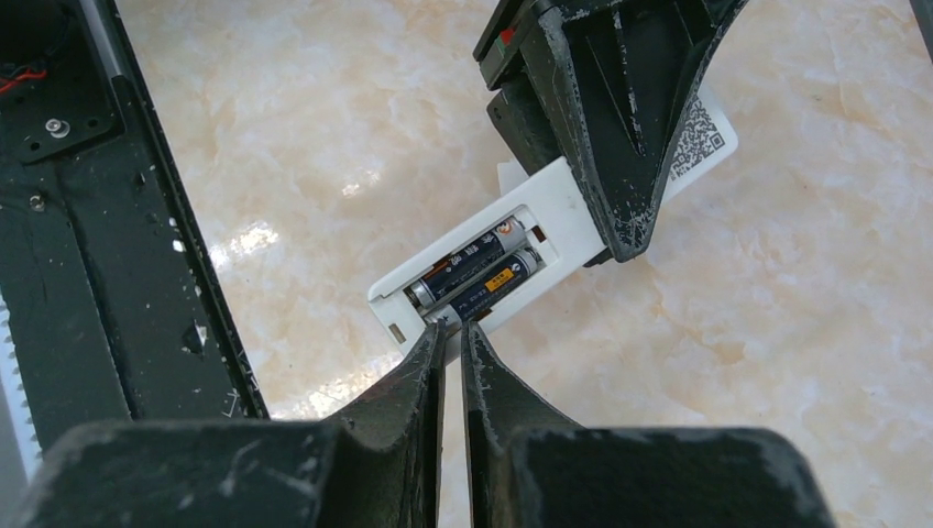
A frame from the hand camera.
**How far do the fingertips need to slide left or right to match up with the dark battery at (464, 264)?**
right: 0.3 cm

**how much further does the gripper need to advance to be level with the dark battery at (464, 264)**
2.1 cm

